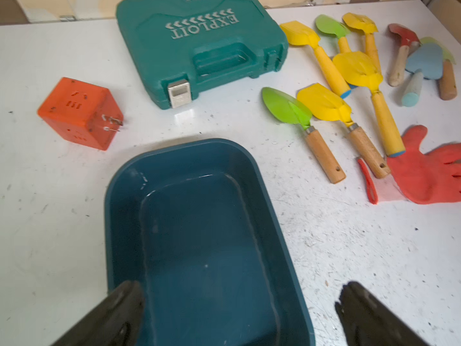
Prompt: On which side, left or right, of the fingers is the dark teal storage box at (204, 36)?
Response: Left for the dark teal storage box at (204, 36).

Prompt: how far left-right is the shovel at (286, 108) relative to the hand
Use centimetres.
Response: It comes to 7.2 cm to the right.

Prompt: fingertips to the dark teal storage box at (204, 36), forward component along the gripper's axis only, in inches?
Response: Around 13.2 in to go.

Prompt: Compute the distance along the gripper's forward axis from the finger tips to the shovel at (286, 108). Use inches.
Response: Roughly 11.3 in ahead of the tips.

